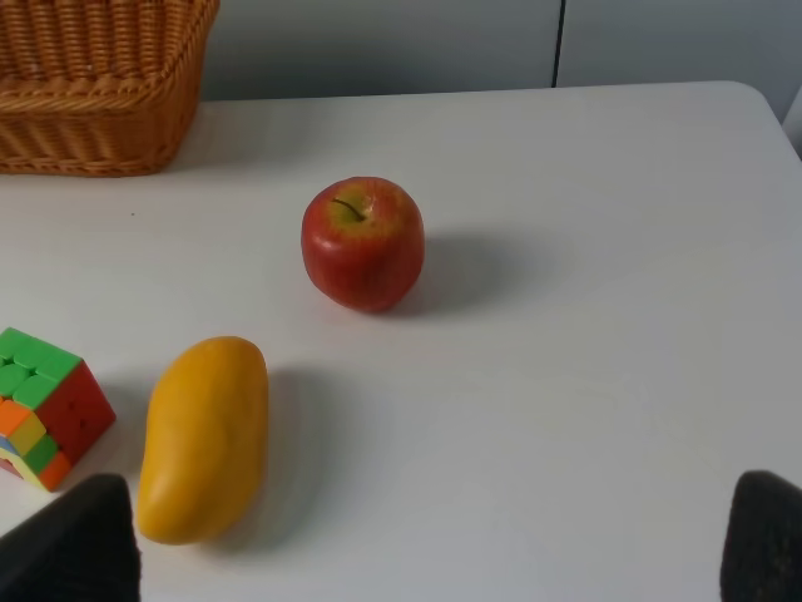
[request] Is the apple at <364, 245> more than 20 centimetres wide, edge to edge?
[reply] no
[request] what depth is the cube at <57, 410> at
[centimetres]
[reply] It's roughly 40.1 centimetres from the lens.
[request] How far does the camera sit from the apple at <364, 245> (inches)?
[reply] Estimated at 17.7 inches.
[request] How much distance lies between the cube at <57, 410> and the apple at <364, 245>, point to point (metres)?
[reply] About 0.187 metres, straight-line.
